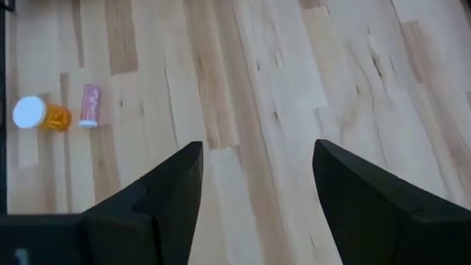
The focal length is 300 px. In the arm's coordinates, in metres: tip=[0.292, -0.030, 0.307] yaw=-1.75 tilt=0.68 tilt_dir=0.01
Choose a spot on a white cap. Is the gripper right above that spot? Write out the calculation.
White cap: at (31, 106)
Going straight down, the gripper lands at: (273, 187)
Offset right in the image ~ -0.320 m
Offset up in the image ~ 0.103 m
Image right, in the arm's axes = (cos(yaw), sin(yaw)) = (cos(-1.75), sin(-1.75)) = (-0.178, -0.984)
Image up, in the arm's axes = (-sin(yaw), cos(yaw)) = (0.984, -0.178)
Move = offset right * image right + offset up * image up = -0.320 * (-0.178, -0.984) + 0.103 * (0.984, -0.178) = (0.158, 0.297) m
Goal = tip + move = (0.292, -0.030) + (0.158, 0.297) = (0.450, 0.267) m
Length of the move = sqrt(0.158**2 + 0.297**2) = 0.336 m
Lined up (within 0.02 m)? 0.336 >= 0.02, so no
